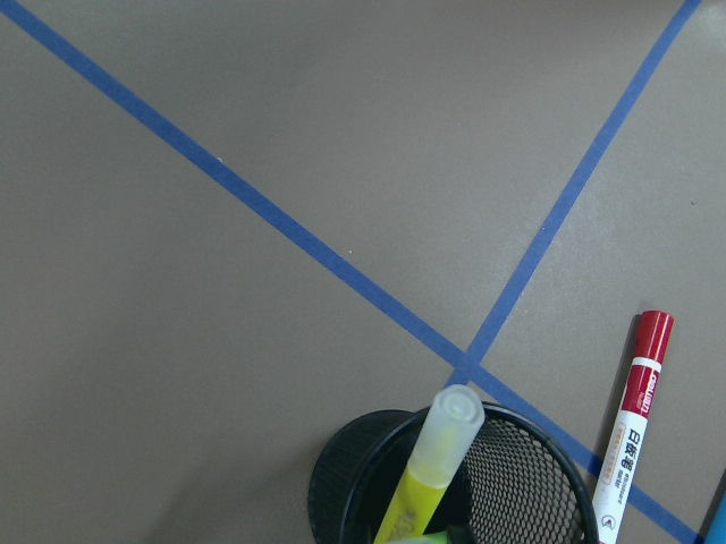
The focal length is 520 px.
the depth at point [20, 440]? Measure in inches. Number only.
9.0
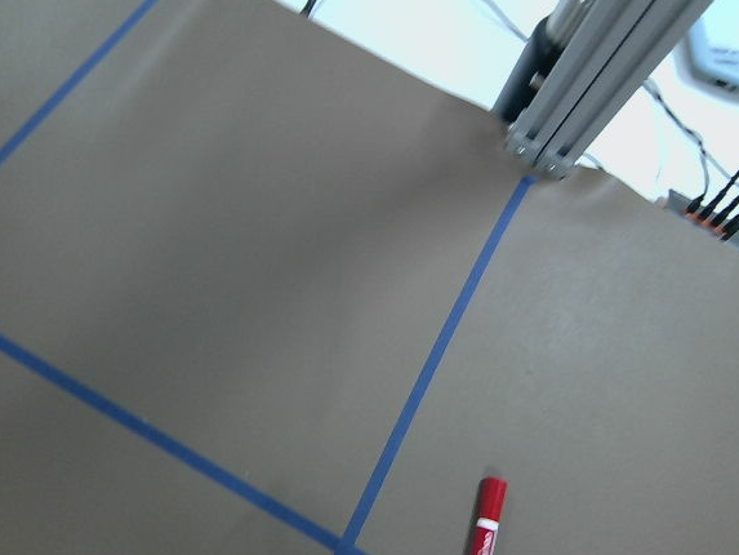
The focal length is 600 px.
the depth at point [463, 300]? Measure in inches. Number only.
21.4
